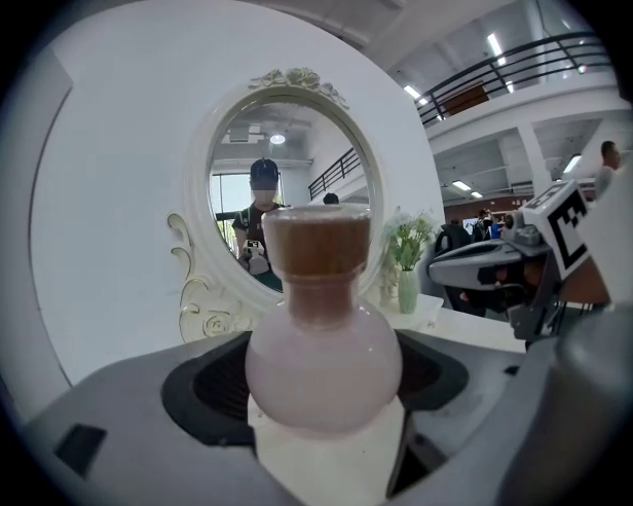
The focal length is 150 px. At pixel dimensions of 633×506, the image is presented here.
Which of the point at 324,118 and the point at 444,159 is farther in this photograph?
the point at 444,159

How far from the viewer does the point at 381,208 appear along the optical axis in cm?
44.9

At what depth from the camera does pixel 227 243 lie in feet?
0.962

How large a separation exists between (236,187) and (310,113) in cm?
32.8

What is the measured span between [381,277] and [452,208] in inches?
222.65

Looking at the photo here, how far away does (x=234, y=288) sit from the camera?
28.4cm

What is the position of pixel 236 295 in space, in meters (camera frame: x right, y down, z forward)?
(-0.160, 0.086, 0.287)

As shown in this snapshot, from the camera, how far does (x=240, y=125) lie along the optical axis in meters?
0.297

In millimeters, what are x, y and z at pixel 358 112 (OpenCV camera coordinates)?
(142, -490, 419)

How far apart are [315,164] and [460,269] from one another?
15.88 inches

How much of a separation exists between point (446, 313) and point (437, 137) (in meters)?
3.102

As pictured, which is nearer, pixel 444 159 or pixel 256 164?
pixel 256 164

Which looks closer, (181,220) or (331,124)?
(181,220)

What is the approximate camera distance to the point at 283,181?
0.354 m

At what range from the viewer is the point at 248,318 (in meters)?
0.303

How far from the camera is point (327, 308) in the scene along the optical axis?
0.073m

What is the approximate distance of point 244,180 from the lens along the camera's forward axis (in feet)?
1.022
